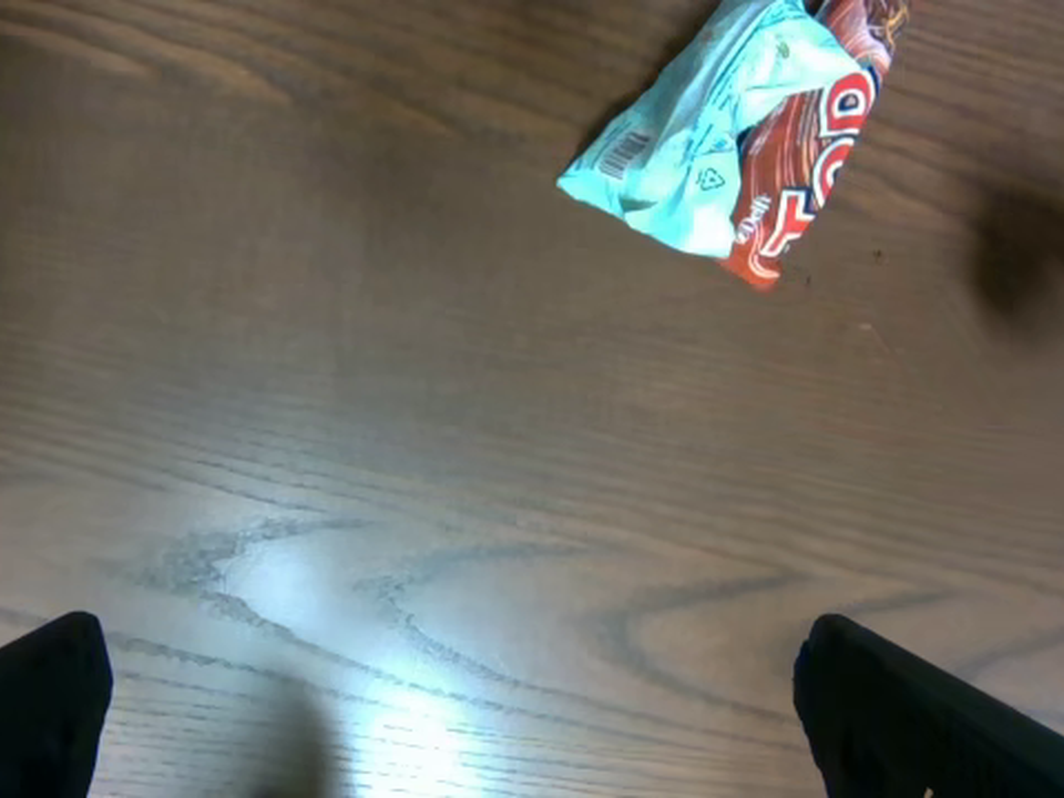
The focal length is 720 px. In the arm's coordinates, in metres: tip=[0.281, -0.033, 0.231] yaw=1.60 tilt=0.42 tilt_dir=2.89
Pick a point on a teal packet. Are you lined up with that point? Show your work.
Teal packet: pixel (655, 174)
Going straight down, the gripper lands at: (387, 445)
Offset right in the image ≈ 0.107 m
Offset up in the image ≈ 0.116 m
Image right, in the arm's axes = (cos(yaw), sin(yaw)) = (cos(1.60), sin(1.60)) = (-0.029, 1.000)
Image up, in the arm's axes = (-sin(yaw), cos(yaw)) = (-1.000, -0.029)
Move = offset right × image right + offset up × image up = 0.107 × (-0.029, 1.000) + 0.116 × (-1.000, -0.029) = (-0.119, 0.104) m
Target = tip + move = (0.281, -0.033) + (-0.119, 0.104) = (0.162, 0.071) m
Length of the move = √((-0.119)² + 0.104²) = 0.158 m
Lined up (within 0.02 m)? 0.158 ≥ 0.02, so no
